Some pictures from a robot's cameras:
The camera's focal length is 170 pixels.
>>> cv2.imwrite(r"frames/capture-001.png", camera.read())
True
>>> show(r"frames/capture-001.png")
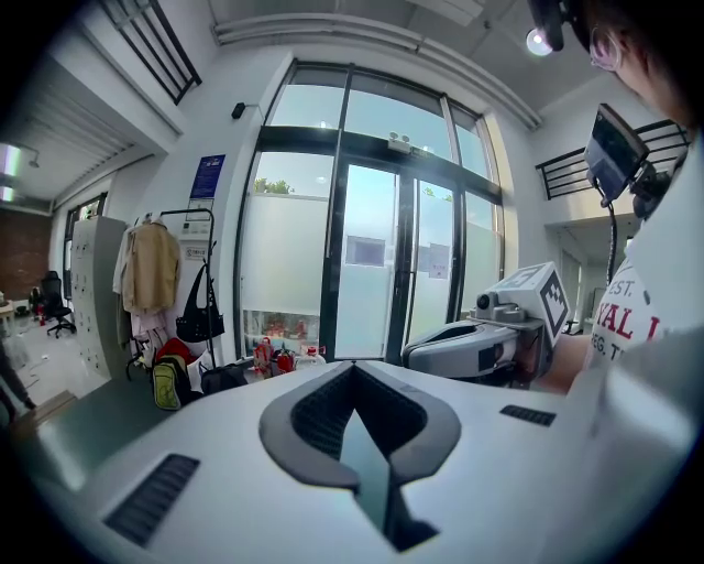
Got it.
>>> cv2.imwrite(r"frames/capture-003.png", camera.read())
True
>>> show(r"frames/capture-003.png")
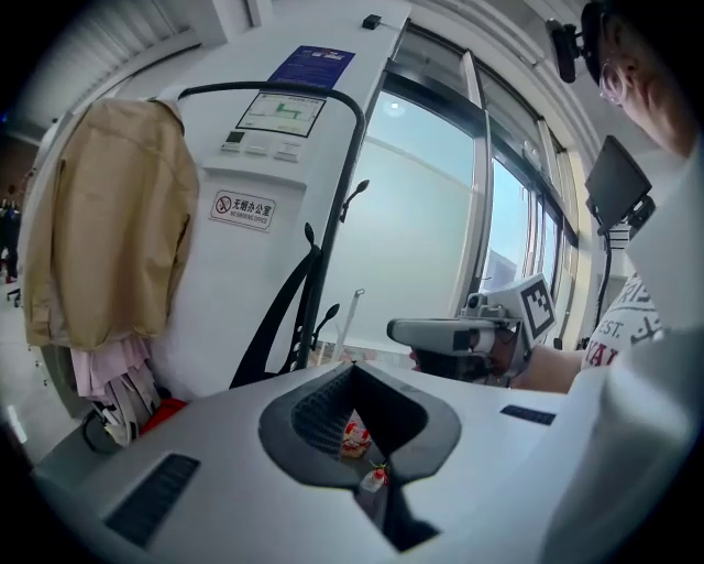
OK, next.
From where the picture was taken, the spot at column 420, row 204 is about 0.95 m away.
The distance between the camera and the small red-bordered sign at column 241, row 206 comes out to 0.51 m.
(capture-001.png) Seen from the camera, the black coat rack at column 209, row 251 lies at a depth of 1.05 m.
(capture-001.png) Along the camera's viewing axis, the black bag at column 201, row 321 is 1.02 m out.
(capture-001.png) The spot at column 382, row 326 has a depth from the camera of 1.89 m.
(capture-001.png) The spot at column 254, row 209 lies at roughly 1.59 m from the camera.
